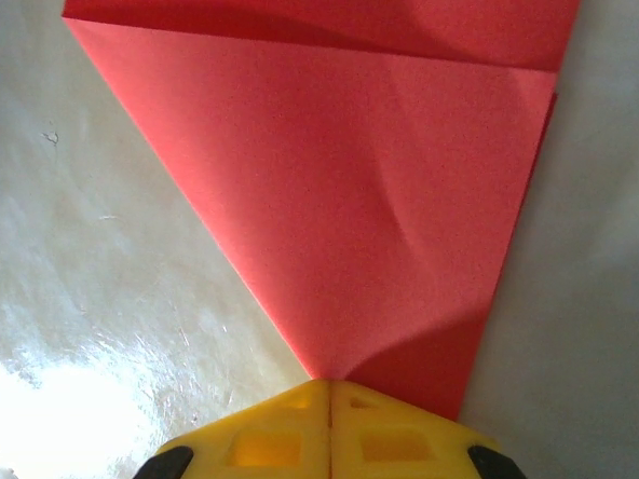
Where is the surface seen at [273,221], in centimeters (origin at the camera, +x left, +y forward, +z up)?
(0.9, 8.7, 0.4)

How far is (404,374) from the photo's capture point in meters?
0.08

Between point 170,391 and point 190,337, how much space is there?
2.3 centimetres

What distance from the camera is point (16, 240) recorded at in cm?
15.4

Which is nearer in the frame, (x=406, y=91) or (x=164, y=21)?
(x=406, y=91)

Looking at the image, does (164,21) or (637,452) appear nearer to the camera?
(637,452)

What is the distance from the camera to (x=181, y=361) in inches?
4.72

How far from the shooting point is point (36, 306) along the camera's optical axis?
0.16 metres

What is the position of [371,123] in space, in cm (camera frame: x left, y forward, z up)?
(-0.9, 7.1, 1.9)

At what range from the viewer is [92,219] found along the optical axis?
127 millimetres

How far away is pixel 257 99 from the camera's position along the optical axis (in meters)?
0.08

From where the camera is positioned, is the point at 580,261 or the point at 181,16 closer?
the point at 580,261

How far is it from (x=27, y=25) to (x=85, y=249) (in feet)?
0.22

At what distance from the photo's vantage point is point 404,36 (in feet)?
0.21

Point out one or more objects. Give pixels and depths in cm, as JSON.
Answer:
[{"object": "paper", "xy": [351, 216], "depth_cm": 7.8}]

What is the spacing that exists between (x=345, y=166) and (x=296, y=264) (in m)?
0.02

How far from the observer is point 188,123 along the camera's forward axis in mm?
92

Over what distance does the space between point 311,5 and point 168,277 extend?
7.7 cm
